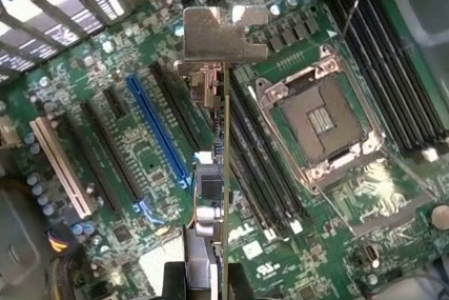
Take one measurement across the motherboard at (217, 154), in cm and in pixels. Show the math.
Real span: about 30.3 cm
Endpoints: (73, 233), (415, 48)
Span in pixels = sqrt((415 - 73)^2 + (233 - 48)^2) = 389 px
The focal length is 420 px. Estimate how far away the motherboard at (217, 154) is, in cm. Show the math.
Distance from the camera = focal length * real span / span in pixels = 420 * 30.3 / 389 = 32.7 cm
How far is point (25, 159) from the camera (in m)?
0.335
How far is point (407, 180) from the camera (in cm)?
32.2
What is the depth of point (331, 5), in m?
0.313
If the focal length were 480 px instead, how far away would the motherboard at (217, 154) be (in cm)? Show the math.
Distance from the camera = focal length * real span / span in pixels = 480 * 30.3 / 389 = 37.4 cm
